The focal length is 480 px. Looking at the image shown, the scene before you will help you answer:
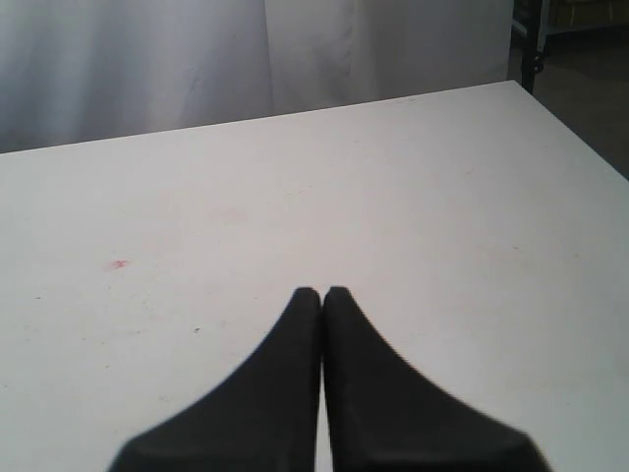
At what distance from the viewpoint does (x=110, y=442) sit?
300 millimetres

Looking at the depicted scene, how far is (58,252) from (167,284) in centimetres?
13.6

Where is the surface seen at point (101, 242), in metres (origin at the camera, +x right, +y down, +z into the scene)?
(-0.207, 0.026, 0.477)

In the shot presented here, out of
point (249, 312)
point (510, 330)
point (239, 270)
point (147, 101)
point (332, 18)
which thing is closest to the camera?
point (510, 330)

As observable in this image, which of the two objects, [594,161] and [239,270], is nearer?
[239,270]

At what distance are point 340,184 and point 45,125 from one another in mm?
596

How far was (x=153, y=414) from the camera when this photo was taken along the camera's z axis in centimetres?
31.3

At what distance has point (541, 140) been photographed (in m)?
0.53

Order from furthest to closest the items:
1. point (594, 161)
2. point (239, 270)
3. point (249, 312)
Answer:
point (594, 161)
point (239, 270)
point (249, 312)

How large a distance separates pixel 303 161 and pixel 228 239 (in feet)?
0.49

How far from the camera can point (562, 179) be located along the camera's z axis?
469mm

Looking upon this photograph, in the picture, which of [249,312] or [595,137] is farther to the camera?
[595,137]

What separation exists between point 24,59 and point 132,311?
0.59 meters

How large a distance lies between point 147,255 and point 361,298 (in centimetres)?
20.8

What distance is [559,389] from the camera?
29.3cm

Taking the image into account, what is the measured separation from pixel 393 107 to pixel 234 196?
0.874 ft

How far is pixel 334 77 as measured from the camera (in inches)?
31.12

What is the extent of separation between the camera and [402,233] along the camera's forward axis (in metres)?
0.43

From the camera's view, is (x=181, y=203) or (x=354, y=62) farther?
(x=354, y=62)

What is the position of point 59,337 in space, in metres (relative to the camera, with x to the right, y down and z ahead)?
(-0.196, 0.094, 0.378)

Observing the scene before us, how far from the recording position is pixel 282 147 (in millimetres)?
596

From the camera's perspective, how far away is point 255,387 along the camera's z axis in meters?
0.07

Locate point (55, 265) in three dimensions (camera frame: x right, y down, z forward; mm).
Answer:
(-240, 46, 456)
